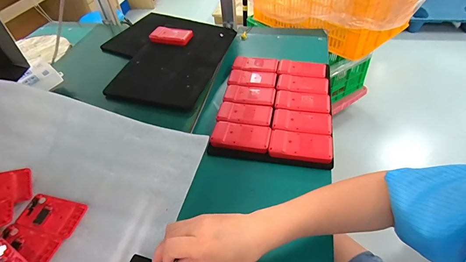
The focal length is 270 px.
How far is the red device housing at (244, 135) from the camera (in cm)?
57.4
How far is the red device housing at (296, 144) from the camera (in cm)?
54.7
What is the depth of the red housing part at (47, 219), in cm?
48.9
